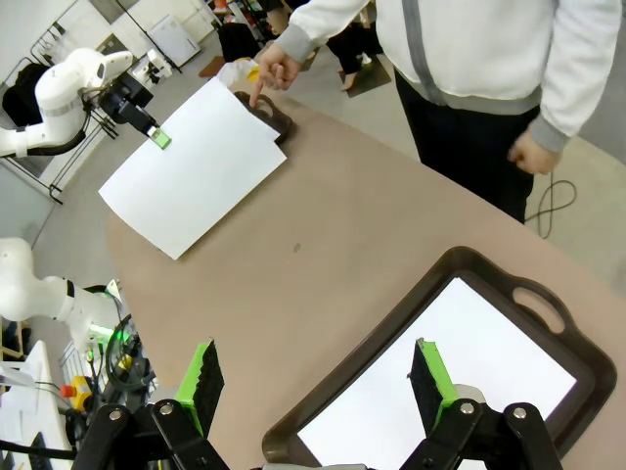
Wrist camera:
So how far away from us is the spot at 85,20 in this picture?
109.2 inches.
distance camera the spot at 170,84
140.3 inches.
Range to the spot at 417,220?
20.1 inches.
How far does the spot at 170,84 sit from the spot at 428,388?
169.7 inches.
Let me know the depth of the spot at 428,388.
4.7 inches.
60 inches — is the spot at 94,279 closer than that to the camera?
No.
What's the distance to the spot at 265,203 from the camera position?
25.8 inches.
